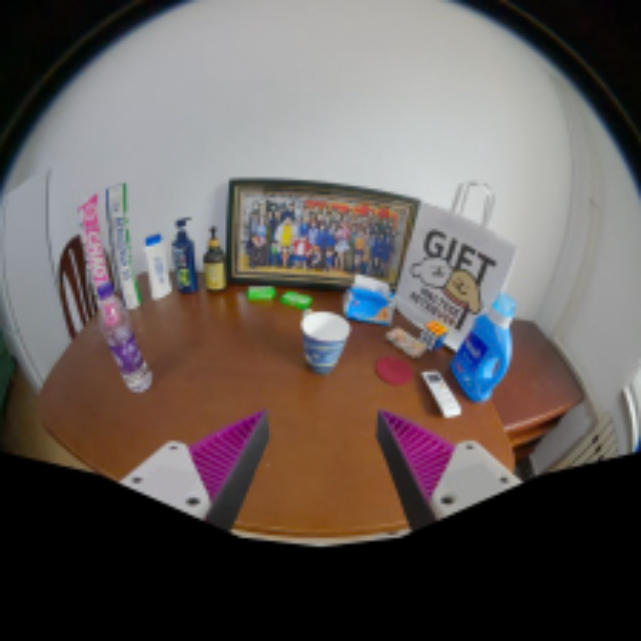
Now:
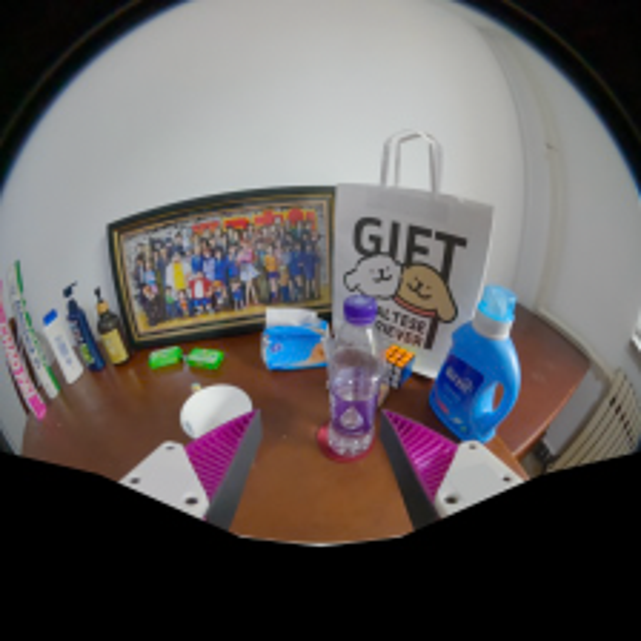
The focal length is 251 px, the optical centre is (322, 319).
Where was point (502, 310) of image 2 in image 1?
[506, 309]
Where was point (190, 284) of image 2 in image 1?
[294, 243]
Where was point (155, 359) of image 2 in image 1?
[253, 292]
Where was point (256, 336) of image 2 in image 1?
[338, 293]
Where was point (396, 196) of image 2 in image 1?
[458, 221]
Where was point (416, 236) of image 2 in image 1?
[465, 251]
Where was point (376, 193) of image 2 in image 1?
[446, 216]
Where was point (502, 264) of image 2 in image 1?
[532, 291]
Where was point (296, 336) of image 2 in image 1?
[371, 298]
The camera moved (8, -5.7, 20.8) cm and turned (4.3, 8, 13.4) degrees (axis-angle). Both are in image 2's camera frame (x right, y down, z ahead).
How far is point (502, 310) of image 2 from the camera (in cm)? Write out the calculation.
Match in image 1: (506, 309)
Lens distortion: too large to triangulate
Estimated depth ≈ 24.9 cm
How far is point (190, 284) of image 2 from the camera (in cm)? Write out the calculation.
Match in image 1: (294, 243)
Lens distortion: too large to triangulate
Estimated depth ≈ 53.9 cm
